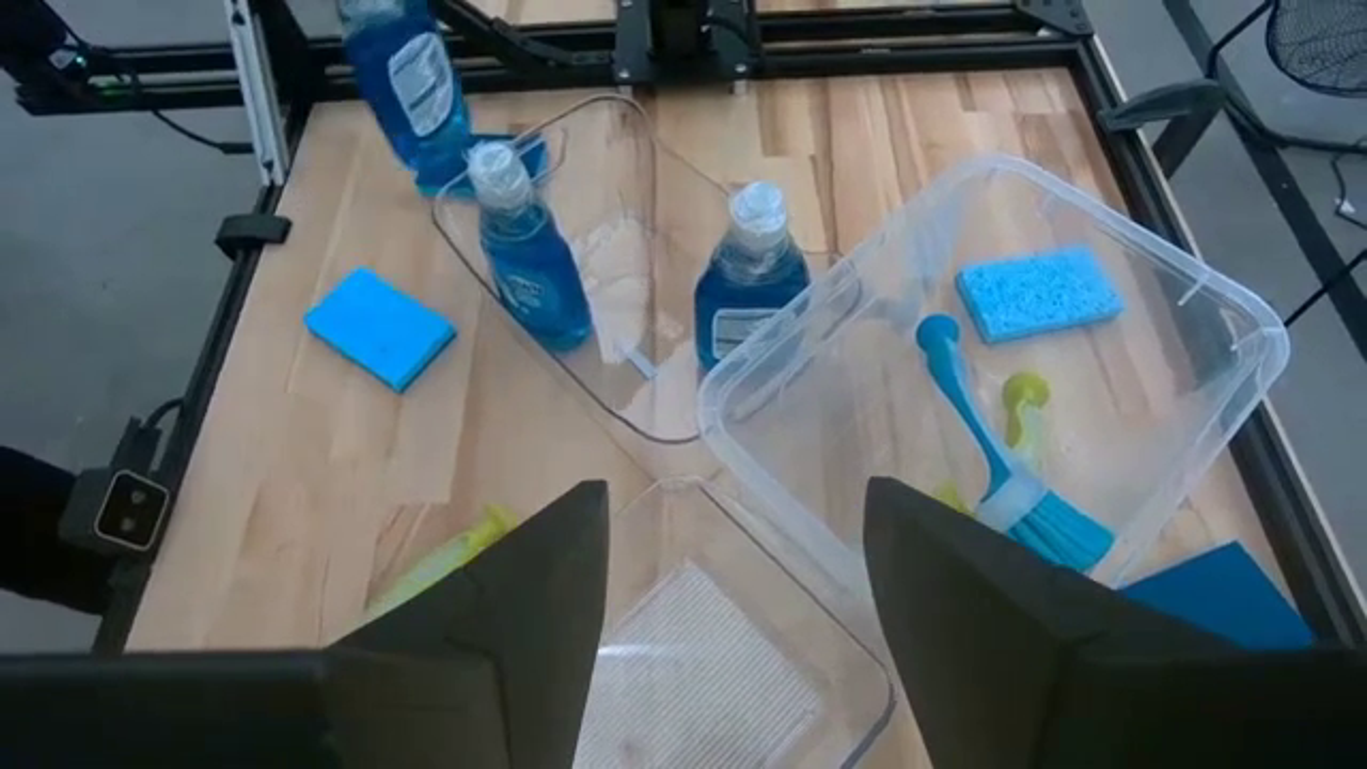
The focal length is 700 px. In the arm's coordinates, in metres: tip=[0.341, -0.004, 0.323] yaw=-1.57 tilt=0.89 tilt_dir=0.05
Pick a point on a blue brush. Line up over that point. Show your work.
Blue brush: pixel (1022, 509)
Going straight down, the gripper lands at: (727, 719)
Offset right in the image ≈ 0.122 m
Offset up in the image ≈ 0.064 m
Image right, in the arm's axes = (cos(yaw), sin(yaw)) = (cos(-1.57), sin(-1.57)) = (0.001, -1.000)
Image up, in the arm's axes = (-sin(yaw), cos(yaw)) = (1.000, 0.001)
Move = offset right × image right + offset up × image up = 0.122 × (0.001, -1.000) + 0.064 × (1.000, 0.001) = (0.064, -0.122) m
Goal = tip + move = (0.341, -0.004) + (0.064, -0.122) = (0.405, -0.126) m
Length of the move = √(0.064² + (-0.122)²) = 0.138 m
Lined up before the move (within 0.02 m)? 0.138 ≥ 0.02, so no
